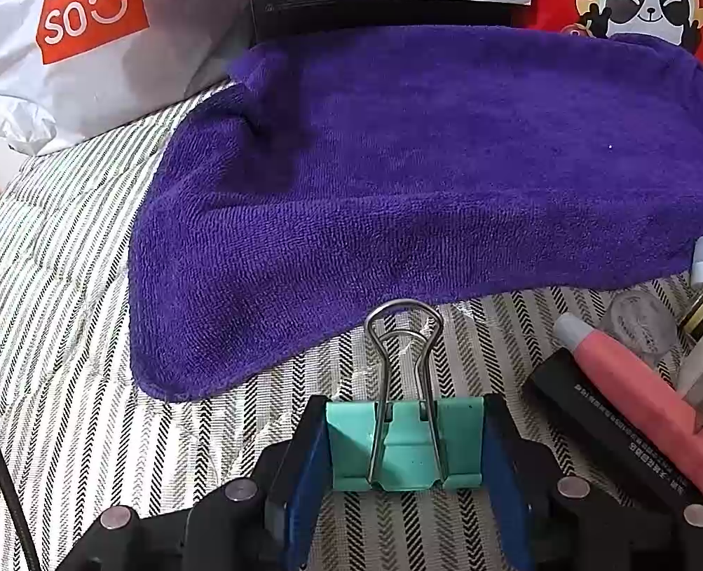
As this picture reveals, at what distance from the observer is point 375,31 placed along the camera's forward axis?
0.857ft

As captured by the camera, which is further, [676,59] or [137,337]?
[676,59]

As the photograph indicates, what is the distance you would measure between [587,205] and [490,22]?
237 millimetres

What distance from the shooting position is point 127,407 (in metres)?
0.136

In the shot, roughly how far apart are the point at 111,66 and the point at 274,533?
0.305 m

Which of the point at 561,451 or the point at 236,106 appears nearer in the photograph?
the point at 561,451

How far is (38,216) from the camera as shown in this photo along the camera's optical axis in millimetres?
231

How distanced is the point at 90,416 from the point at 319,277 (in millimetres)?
101

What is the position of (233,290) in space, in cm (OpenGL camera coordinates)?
(-3.7, -0.1, -13.3)

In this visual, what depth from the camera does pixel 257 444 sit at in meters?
0.124

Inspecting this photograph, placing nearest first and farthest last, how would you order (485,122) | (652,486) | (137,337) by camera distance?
(652,486)
(137,337)
(485,122)

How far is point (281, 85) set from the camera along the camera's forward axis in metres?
0.225

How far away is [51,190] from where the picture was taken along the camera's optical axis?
24.8 centimetres

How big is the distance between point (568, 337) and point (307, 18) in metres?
0.297

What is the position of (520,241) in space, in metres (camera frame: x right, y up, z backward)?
(0.055, 0.015, -0.134)

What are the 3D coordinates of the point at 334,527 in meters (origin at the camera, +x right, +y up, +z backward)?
(-0.006, -0.066, -0.105)

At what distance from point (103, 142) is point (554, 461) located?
1.129 feet

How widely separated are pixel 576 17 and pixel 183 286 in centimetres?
34.0

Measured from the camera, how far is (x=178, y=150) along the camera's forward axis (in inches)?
6.28

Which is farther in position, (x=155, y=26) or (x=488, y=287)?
(x=155, y=26)

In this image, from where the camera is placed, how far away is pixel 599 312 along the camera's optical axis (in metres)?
0.139

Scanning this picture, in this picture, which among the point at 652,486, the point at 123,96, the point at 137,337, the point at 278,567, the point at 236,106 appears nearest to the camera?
the point at 278,567

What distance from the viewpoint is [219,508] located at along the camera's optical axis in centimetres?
7.0
